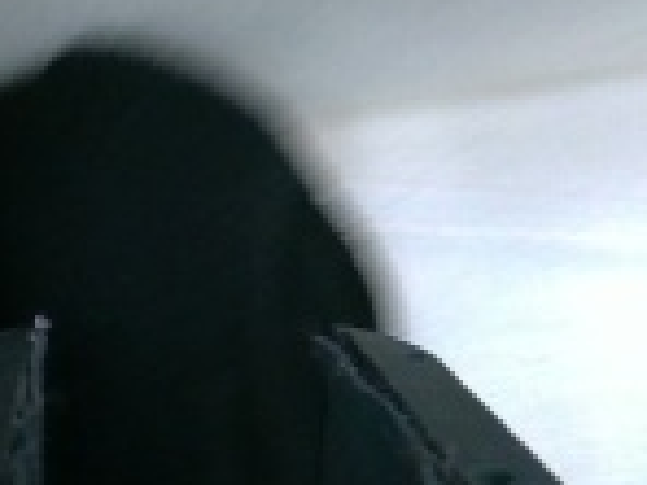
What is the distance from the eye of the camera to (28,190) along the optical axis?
16.1 centimetres

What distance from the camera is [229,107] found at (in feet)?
0.577

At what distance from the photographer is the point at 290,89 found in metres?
0.182

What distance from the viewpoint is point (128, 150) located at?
0.166m

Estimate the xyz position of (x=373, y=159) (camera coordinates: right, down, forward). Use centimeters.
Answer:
(0.9, -1.6, 20.0)

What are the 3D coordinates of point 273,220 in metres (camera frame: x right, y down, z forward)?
(-0.010, -0.004, 0.180)

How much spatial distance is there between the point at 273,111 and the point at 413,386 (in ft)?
0.342

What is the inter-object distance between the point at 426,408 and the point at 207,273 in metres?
0.089

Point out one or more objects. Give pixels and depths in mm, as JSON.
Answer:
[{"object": "black cloth", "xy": [142, 478], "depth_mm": 164}]

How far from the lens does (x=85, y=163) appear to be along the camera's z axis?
164 mm

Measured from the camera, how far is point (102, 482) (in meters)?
0.162

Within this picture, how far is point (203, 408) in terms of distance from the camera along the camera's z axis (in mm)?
168

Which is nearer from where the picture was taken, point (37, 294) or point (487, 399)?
point (37, 294)

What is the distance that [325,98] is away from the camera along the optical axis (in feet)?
0.622

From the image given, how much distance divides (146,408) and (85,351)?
0.015 metres

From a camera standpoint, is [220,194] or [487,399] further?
[487,399]

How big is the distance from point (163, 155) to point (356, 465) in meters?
0.089
